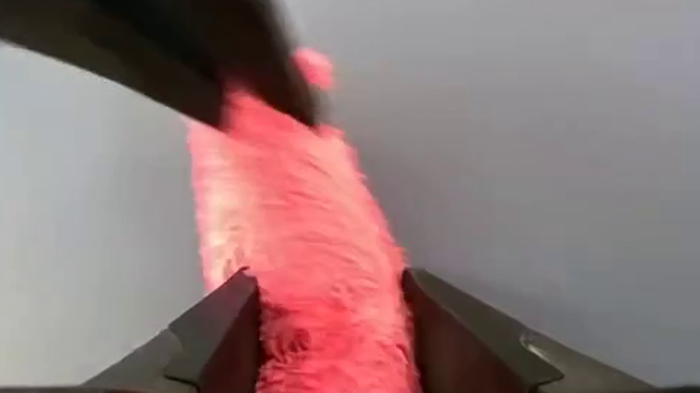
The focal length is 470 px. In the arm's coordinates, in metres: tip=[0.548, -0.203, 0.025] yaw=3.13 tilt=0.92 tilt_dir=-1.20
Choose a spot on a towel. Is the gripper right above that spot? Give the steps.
Towel: at (293, 206)
Where the gripper would land: (332, 291)
Error right in the image ≈ -0.001 m
Error up in the image ≈ 0.014 m
Image right, in the arm's axes = (cos(yaw), sin(yaw)) = (cos(3.13), sin(3.13)) = (-1.000, 0.012)
Image up, in the arm's axes = (-sin(yaw), cos(yaw)) = (-0.012, -1.000)
Move = error right * image right + error up * image up = -0.001 * (-1.000, 0.012) + 0.014 * (-0.012, -1.000) = (0.001, -0.014) m
New position = tip + move = (0.548, -0.203) + (0.001, -0.014) = (0.549, -0.217) m
Length of the move = sqrt(0.001^2 + (-0.014)^2) = 0.014 m
Lined up (within 0.02 m)? 0.014 < 0.02, so yes
